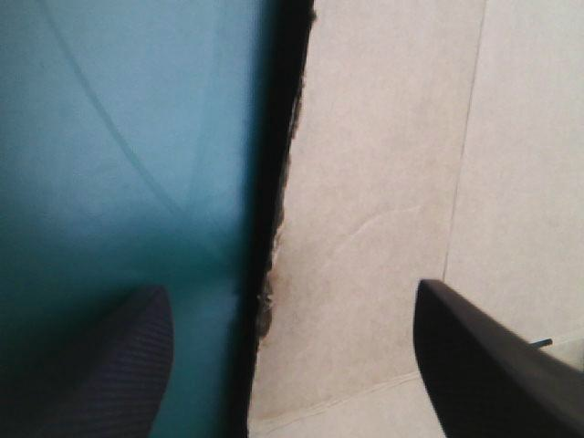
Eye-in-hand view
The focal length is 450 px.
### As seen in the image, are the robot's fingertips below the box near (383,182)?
Yes.

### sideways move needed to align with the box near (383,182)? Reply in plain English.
My estimate is 3.8 cm right.

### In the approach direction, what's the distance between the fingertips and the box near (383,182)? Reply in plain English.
Looks like 7.1 cm.

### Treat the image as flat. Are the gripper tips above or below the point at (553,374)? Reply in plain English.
The gripper tips appear above the point at (553,374) in the image.

